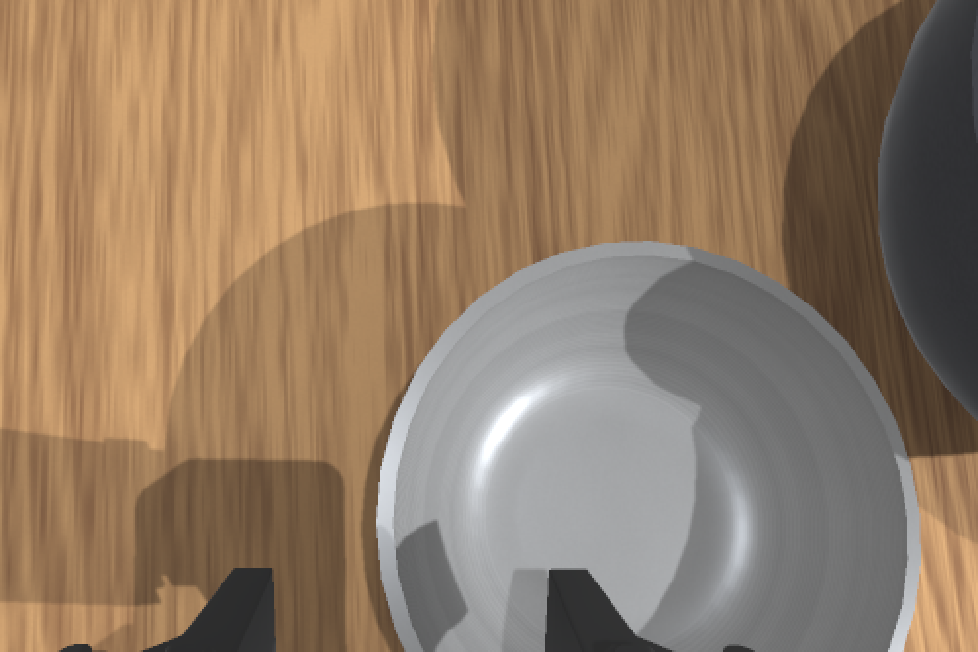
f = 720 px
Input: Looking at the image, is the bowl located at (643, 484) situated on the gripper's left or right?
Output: Right.
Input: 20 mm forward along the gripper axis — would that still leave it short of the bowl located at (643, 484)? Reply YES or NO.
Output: YES.
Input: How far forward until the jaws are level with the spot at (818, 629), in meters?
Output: About 0.014 m.
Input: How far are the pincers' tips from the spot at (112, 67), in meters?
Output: About 0.137 m.
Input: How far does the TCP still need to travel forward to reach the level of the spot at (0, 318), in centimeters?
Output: About 3.1 cm.
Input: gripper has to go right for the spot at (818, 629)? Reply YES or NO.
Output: YES.
